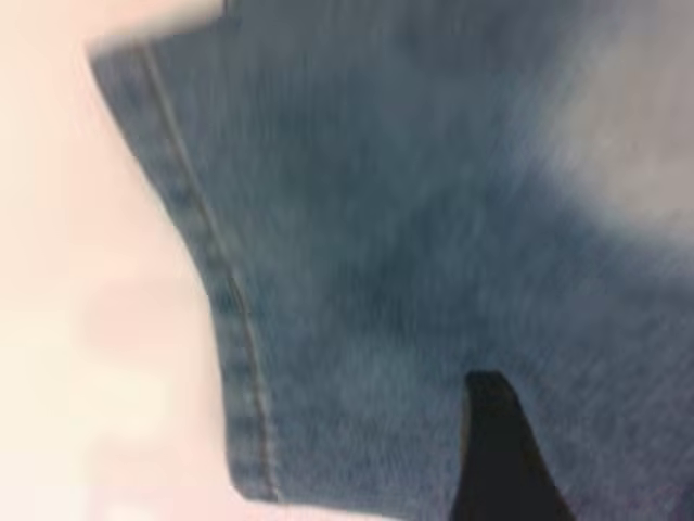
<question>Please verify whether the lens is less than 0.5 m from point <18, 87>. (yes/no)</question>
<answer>yes</answer>
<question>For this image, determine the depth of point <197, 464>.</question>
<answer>roughly 0.247 m</answer>
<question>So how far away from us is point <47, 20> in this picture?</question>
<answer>roughly 0.238 m</answer>
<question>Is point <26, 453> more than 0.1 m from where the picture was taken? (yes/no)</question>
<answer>yes</answer>
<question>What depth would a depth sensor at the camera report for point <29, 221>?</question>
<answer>roughly 0.249 m</answer>
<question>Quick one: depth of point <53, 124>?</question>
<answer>roughly 0.243 m</answer>
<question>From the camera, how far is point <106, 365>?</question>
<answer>roughly 0.252 m</answer>
